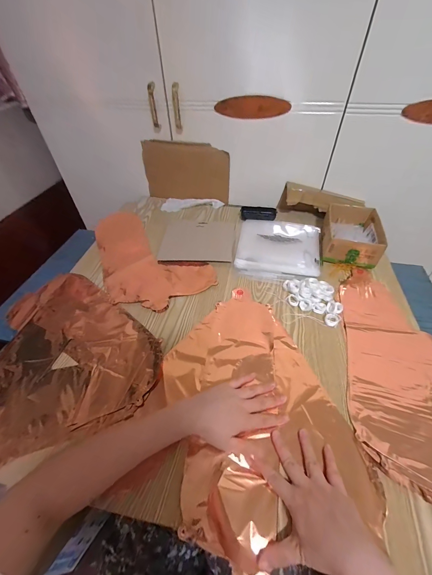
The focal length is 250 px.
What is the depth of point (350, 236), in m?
0.61
